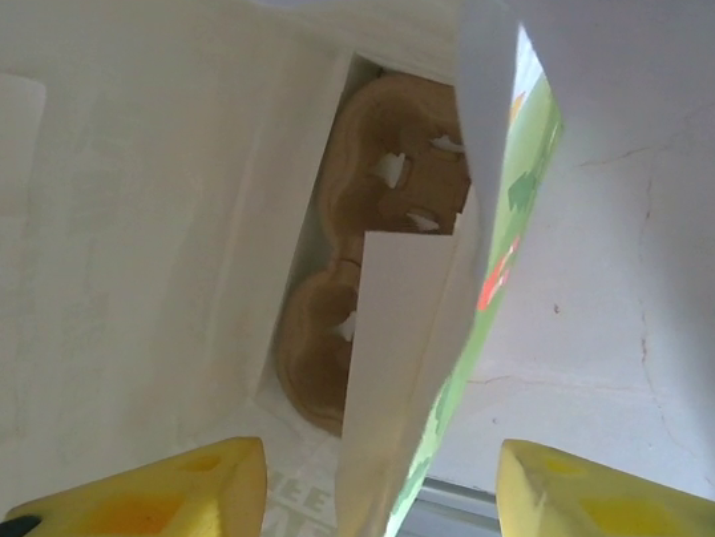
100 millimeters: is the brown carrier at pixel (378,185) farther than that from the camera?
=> Yes
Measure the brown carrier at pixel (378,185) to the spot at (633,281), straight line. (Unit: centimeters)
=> Best guess: 15.5 centimeters.
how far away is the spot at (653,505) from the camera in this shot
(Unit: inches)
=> 2.7 inches or so.
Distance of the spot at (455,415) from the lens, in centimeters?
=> Estimated at 33.8 centimeters.
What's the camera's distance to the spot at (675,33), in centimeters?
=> Close to 25.3 centimeters.
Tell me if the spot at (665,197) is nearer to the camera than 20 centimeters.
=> No
